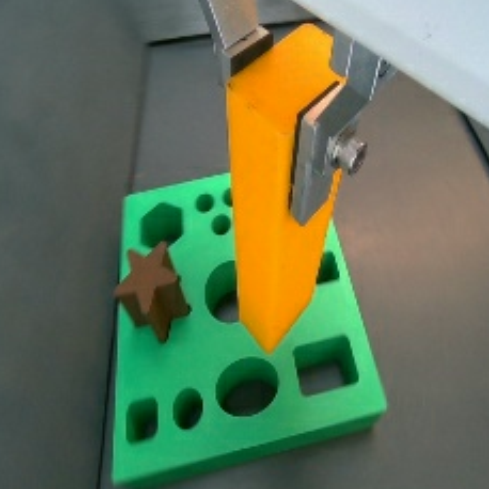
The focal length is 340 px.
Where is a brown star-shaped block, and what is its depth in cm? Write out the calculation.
Location: (150, 293)
Endpoints: (122, 303), (177, 285)
Size in pixels = √((177 − 122)² + (303 − 285)²) = 58 px
True size ≈ 5.0 cm
Depth = focal length × true size / size in pixels = 340 × 5.0 / 58 = 29.3 cm
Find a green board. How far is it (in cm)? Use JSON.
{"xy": [203, 398], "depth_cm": 29.0}
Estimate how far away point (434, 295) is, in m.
0.375
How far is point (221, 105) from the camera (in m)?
0.537
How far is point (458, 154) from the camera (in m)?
0.467
